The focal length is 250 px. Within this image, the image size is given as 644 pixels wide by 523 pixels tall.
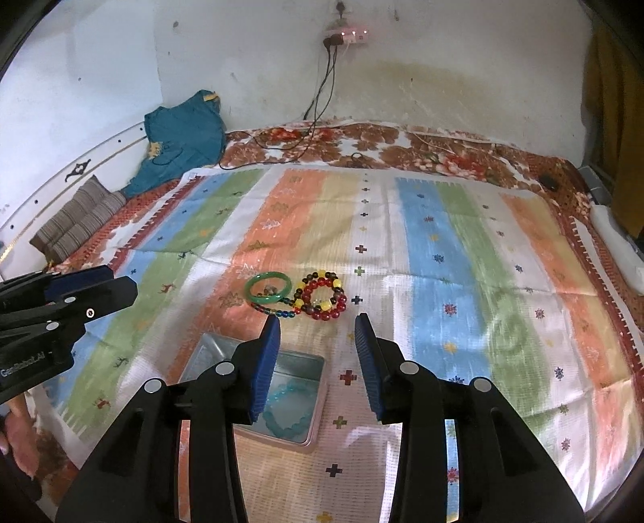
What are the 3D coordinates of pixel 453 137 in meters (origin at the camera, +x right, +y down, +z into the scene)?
(0.500, -0.474, 0.752)

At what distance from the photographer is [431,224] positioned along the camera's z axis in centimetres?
46.9

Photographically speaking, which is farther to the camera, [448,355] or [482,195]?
[482,195]

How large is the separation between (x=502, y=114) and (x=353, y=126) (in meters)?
0.622

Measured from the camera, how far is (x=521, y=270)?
36.2 cm

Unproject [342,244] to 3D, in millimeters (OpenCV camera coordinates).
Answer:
(37, -33, 431)

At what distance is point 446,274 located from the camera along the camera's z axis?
369 mm

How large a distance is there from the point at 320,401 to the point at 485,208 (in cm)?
58.7

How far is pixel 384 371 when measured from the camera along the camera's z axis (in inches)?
3.11

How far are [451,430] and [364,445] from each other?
0.314 ft

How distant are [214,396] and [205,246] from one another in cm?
43.6

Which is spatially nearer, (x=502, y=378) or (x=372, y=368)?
(x=372, y=368)

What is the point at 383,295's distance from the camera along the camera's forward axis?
344 millimetres

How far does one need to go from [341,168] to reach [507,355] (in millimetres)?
627

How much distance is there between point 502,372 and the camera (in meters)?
0.237

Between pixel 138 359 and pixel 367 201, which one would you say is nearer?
pixel 138 359

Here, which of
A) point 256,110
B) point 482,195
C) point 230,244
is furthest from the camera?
point 256,110

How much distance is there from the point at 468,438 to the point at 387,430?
0.624 feet

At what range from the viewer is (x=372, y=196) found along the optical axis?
55.6 centimetres

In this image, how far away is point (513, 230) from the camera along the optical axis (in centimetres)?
45.3

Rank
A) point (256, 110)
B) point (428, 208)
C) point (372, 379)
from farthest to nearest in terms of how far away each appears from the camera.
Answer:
point (256, 110) → point (428, 208) → point (372, 379)

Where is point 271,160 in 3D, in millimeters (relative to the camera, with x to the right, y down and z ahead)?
(-169, -343, 766)

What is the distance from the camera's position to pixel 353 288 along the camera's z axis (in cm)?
35.9
